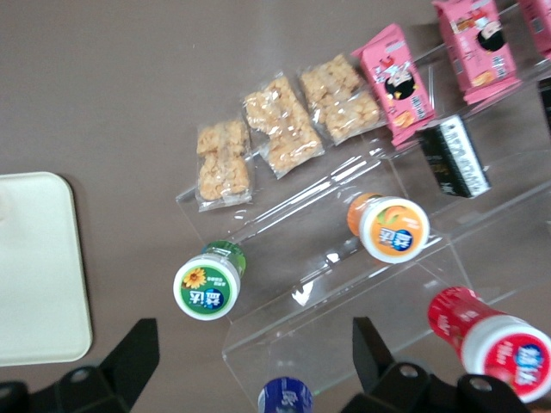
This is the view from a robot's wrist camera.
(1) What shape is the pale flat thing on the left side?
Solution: The part in view looks rectangular with rounded corners.
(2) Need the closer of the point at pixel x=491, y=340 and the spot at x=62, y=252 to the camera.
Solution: the point at pixel x=491, y=340
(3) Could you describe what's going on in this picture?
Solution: Packaged snacks and small round containers are arranged on and around a clear, stepped plastic stand on a grey-brown surface. A pale tray or board lies off to the left. Black gripper parts poke in along the bottom edge.
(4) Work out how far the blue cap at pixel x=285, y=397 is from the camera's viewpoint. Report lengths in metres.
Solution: 0.29 m
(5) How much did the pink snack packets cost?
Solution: Can't tell from the photo.
